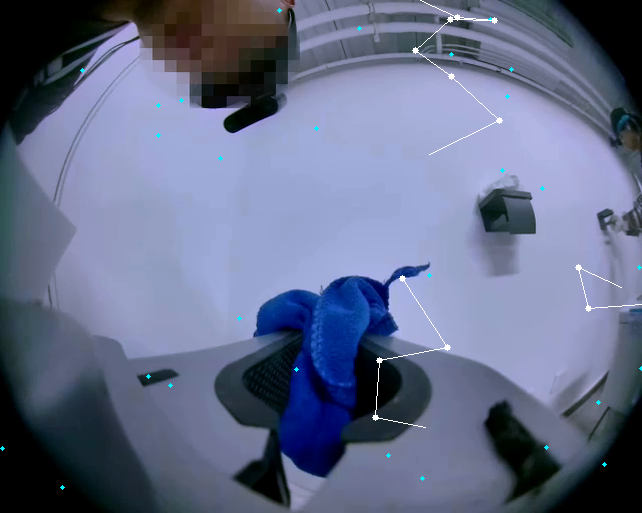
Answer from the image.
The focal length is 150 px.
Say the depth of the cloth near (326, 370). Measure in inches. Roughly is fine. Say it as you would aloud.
Three inches.
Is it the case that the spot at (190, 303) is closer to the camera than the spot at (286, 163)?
Yes.
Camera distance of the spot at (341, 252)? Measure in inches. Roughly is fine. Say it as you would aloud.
Nineteen inches.
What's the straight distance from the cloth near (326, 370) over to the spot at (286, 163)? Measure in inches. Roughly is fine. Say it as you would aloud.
Thirty-two inches.
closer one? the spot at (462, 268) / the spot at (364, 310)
The spot at (364, 310).
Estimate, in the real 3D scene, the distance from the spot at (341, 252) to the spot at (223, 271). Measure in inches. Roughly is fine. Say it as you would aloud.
Twenty-three inches.
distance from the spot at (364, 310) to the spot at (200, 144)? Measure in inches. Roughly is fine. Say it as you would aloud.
Thirty-five inches.
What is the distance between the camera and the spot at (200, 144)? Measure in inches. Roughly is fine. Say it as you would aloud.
Nineteen inches.
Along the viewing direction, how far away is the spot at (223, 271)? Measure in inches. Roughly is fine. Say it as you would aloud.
Twenty-six inches.
